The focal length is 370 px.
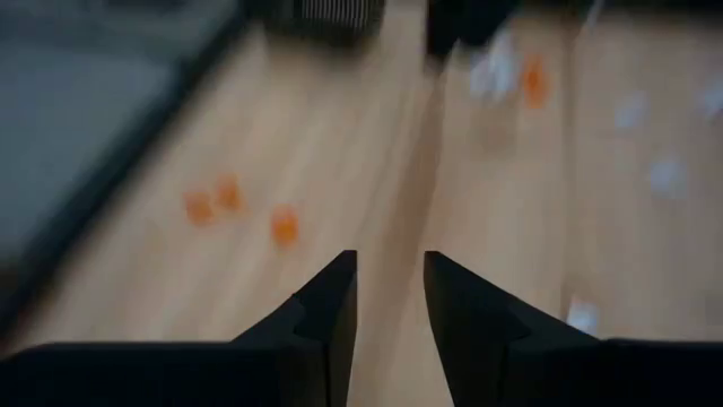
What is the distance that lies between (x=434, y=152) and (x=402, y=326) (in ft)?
0.554

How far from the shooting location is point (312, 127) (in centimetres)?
37.7

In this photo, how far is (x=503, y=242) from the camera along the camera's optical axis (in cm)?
29.8

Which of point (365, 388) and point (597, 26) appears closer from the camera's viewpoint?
point (365, 388)

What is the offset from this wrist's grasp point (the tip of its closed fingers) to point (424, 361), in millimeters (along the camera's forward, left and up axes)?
(142, -31, -88)

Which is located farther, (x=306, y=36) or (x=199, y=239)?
(x=306, y=36)

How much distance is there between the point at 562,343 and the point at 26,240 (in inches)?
15.87

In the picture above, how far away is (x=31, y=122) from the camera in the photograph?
0.400 metres

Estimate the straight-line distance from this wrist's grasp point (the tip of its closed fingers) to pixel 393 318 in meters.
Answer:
0.172

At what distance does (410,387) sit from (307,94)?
30.7 centimetres

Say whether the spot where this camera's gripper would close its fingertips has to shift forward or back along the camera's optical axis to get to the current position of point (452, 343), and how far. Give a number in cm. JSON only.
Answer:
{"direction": "back", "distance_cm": 2.6}

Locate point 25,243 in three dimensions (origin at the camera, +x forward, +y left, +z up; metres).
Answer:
(0.304, 0.284, -0.031)

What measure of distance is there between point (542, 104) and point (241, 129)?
1.035 ft

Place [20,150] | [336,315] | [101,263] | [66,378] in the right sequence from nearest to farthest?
[66,378] < [336,315] < [101,263] < [20,150]

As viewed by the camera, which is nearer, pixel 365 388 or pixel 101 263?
pixel 365 388

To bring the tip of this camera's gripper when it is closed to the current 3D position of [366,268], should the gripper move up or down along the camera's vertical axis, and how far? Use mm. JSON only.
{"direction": "down", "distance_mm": 30}

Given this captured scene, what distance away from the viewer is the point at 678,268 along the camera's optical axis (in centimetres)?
27.9

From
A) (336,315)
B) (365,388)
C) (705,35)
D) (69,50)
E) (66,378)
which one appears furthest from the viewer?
(69,50)

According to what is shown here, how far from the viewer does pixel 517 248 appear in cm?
29.5

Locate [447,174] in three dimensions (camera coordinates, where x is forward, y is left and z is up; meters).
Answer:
(0.337, -0.077, 0.029)

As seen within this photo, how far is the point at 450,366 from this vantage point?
3.31 inches

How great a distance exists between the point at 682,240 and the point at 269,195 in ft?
1.141

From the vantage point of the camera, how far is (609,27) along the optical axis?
0.444 meters

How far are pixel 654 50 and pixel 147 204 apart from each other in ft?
1.871

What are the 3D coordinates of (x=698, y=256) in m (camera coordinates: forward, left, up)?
(0.283, -0.262, -0.039)

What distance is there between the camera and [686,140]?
0.345m

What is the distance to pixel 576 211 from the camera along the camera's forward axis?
1.016ft
